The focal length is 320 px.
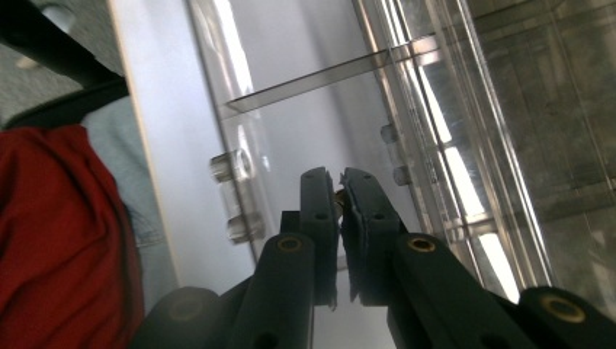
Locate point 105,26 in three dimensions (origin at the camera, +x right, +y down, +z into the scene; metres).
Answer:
(-0.637, -0.464, 0.987)

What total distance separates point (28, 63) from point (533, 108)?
1.366m

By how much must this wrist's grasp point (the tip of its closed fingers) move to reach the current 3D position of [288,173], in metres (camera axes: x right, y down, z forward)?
(-0.021, -0.007, 0.090)

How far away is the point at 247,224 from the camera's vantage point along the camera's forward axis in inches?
4.70

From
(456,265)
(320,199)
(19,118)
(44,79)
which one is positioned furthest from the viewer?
(44,79)

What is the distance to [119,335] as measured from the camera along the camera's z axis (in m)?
0.306

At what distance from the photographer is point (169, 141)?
215 mm

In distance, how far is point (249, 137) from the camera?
20.6 cm

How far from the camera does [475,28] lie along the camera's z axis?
19.0 centimetres

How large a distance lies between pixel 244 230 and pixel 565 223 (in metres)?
0.185

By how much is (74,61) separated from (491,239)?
0.524m

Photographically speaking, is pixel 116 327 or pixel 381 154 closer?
pixel 381 154

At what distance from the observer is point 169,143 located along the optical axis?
21.5 cm

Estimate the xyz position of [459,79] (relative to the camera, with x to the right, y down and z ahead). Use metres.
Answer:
(0.092, -0.057, 0.190)

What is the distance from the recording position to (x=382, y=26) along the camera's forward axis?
7.78 inches

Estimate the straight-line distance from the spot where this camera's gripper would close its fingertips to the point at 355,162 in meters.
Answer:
0.088

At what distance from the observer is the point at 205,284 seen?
0.209m

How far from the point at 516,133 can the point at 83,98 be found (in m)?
0.513

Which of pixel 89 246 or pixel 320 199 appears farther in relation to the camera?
pixel 89 246

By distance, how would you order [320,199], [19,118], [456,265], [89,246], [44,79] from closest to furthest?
[456,265]
[320,199]
[89,246]
[19,118]
[44,79]

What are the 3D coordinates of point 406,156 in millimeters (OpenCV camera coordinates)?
(60, -11, 193)

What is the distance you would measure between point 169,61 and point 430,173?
188 millimetres

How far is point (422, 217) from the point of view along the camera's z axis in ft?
0.620

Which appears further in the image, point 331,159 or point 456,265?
point 331,159

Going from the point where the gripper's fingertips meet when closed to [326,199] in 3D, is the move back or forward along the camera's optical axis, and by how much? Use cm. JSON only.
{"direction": "back", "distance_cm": 2.9}

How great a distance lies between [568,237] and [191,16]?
0.274m

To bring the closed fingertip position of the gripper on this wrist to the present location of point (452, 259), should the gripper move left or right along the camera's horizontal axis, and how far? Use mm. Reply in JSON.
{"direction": "right", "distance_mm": 21}
